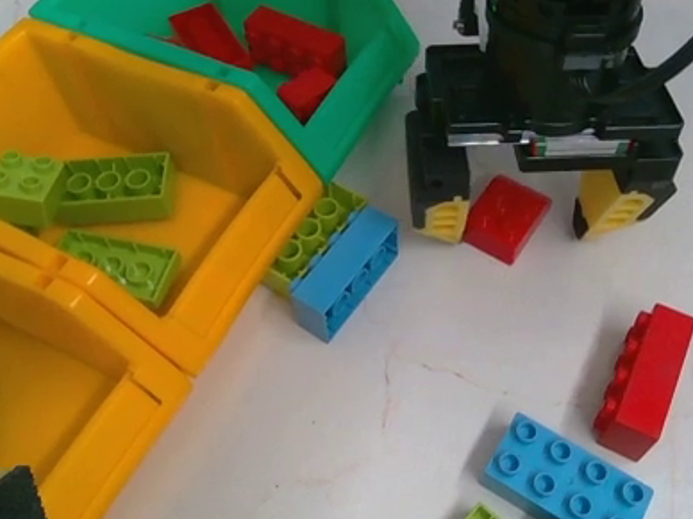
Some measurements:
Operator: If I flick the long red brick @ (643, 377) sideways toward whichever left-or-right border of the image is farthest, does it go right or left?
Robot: Left
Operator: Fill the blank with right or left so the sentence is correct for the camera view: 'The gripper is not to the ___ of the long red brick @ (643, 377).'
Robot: Right
